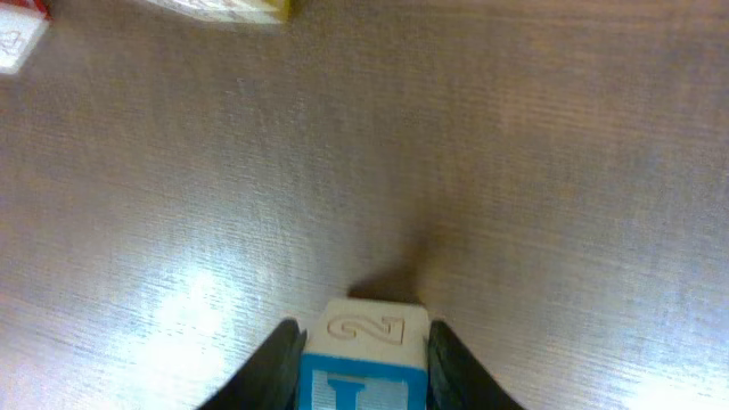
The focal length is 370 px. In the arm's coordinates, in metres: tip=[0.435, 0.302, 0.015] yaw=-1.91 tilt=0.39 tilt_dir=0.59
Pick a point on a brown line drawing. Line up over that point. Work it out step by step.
Brown line drawing: pixel (350, 322)
Where the gripper would land: (360, 339)
Offset right in the picture ≈ -0.002 m
Offset up in the picture ≈ 0.003 m
Picture right, in the arm's axes = (cos(yaw), sin(yaw)) = (cos(-1.91), sin(-1.91)) = (-0.333, -0.943)
Picture up, in the arm's axes = (-sin(yaw), cos(yaw)) = (0.943, -0.333)
Move = offset right × picture right + offset up × picture up = -0.002 × (-0.333, -0.943) + 0.003 × (0.943, -0.333) = (0.003, 0.001) m
New position = tip + move = (0.435, 0.302) + (0.003, 0.001) = (0.438, 0.303) m
Length of the move = √(0.003² + 0.001²) = 0.003 m
Lined up before the move (within 0.02 m)? 0.003 < 0.02, so yes
